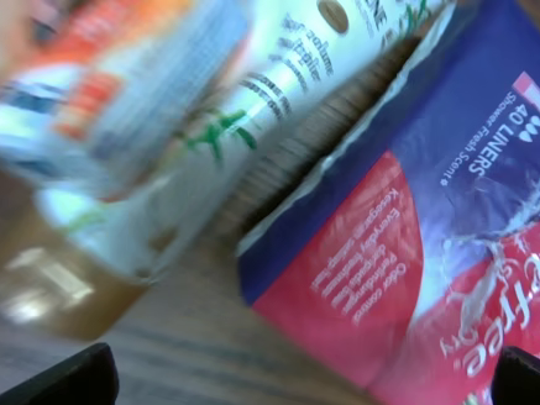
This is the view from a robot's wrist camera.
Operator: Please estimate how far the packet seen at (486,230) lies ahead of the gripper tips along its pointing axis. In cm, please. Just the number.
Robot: 3.7
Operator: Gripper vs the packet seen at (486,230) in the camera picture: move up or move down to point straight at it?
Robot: up
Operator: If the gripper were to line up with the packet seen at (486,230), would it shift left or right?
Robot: right
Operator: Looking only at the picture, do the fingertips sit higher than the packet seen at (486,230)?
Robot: no
